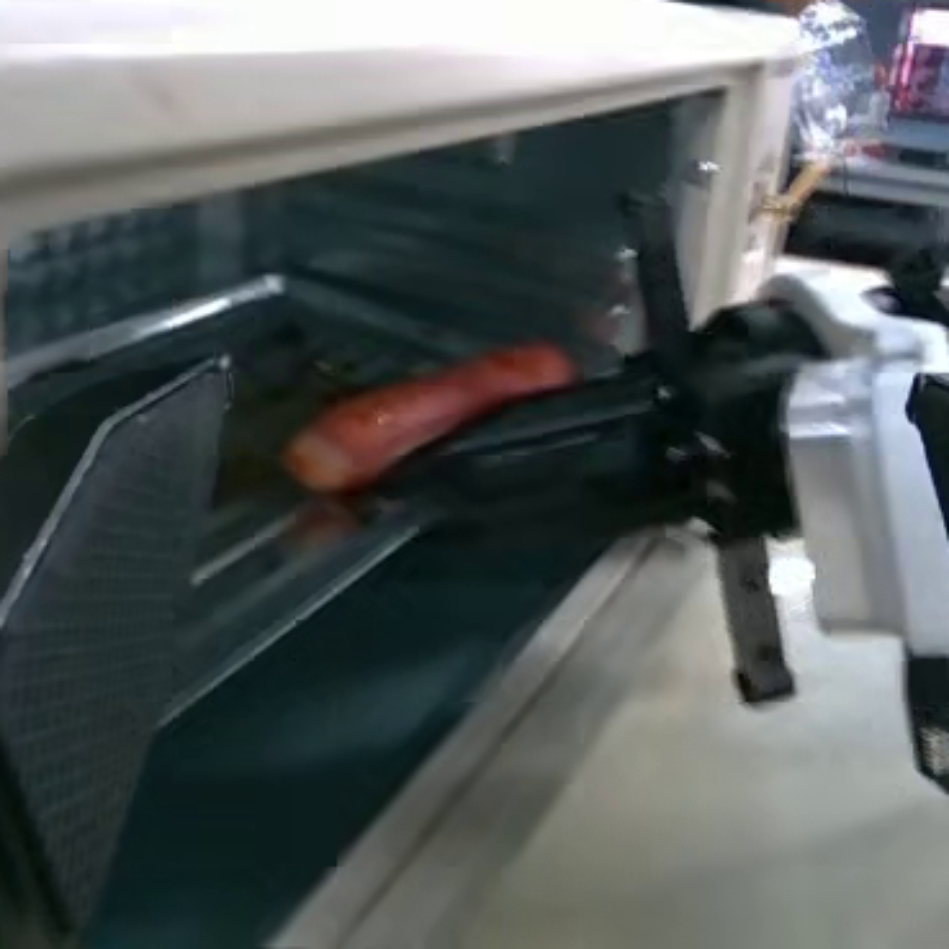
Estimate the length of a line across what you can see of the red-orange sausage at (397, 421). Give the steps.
Physical size ≈ 8.0 cm
Opposite edges: (292, 474), (552, 344)
Size in pixels = sqrt((552 - 292)^2 + (474 - 344)^2) = 291 px
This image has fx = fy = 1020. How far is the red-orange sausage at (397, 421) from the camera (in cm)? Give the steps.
Depth = focal length * physical size / size in pixels = 1020 * 8.0 / 291 = 28.0 cm
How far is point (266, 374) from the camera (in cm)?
37.0
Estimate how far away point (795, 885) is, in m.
0.236
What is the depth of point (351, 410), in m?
0.264
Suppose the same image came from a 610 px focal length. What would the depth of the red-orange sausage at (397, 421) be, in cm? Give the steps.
Depth = focal length * physical size / size in pixels = 610 * 8.0 / 291 = 16.8 cm
